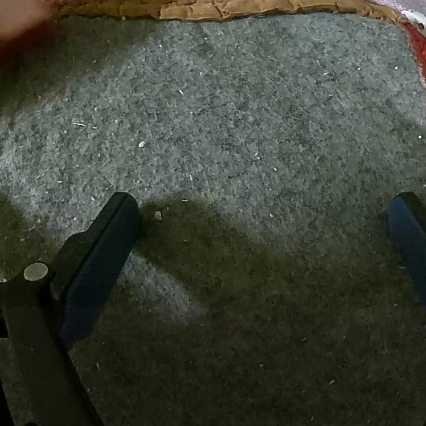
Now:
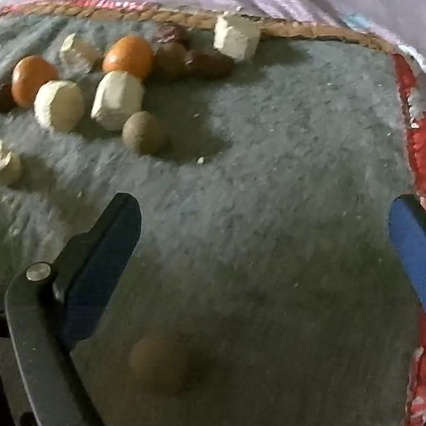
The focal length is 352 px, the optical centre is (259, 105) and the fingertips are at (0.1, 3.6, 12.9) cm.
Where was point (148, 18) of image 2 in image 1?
[70, 12]
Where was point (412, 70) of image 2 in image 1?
out of view
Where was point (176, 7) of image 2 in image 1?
out of view
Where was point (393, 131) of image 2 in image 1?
[424, 132]
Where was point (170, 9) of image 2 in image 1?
out of view
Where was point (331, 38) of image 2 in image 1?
[318, 9]
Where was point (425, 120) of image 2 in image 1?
out of view
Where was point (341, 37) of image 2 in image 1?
[332, 7]
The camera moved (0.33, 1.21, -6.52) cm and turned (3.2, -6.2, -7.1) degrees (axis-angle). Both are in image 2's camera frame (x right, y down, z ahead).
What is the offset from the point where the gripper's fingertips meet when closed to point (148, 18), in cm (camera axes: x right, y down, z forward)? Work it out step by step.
Match in image 1: (70, 12)
Lens distortion: too large to triangulate
Depth by eye ~ 25.5 cm
Right of the camera ~ -8.5 cm
Down from the camera ~ -6.7 cm
From the fingertips = (right, down, depth) - fingertips = (-8.5, -6.7, 25.5) - (0.1, 3.6, 12.9) = (-8.6, -10.3, 12.6) cm
Between the fingers? no
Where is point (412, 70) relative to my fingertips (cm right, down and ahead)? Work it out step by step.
Match in image 1: out of view, so can't triangulate
Depth by eye ~ 21.6 cm
Right of the camera ~ 10.1 cm
Down from the camera ~ -2.3 cm
From the fingertips = (right, down, depth) - fingertips = (10.1, -2.3, 21.6) - (0.1, 3.6, 12.9) = (10.0, -5.9, 8.7) cm
Between the fingers? no
